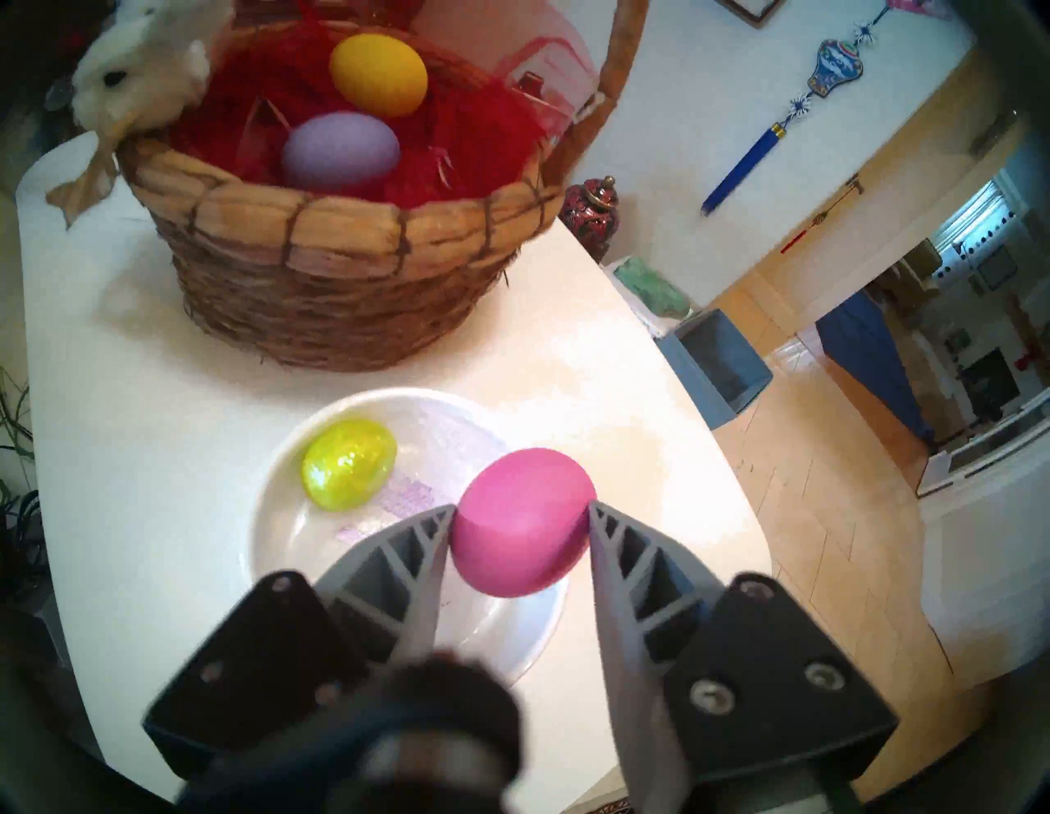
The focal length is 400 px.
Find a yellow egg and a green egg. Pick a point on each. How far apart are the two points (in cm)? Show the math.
Yellow egg: pixel (378, 74), depth ~ 17.0 cm
Green egg: pixel (350, 463), depth ~ 16.3 cm
Gap in the image plane ~ 18.5 cm
Depth gap = 17.0 - 16.3 = 0.7 cm
Straight-line distance = sqrt(gap in the image plane**2 + depth gap**2) = sqrt(18.5**2 + 0.7**2) = 18.5 cm
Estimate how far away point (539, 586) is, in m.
0.117
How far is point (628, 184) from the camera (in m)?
1.315
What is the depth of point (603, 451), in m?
0.291
